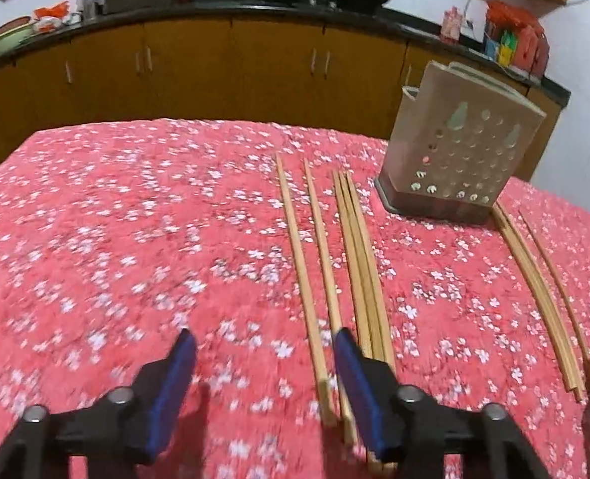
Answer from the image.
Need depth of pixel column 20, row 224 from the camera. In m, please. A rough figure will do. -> 0.20
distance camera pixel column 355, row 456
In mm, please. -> 127
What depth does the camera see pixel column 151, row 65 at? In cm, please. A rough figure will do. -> 107
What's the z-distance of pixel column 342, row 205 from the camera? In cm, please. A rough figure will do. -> 27
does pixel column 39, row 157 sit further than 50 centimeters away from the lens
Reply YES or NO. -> NO.
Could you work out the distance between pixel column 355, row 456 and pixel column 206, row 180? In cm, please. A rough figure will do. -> 25
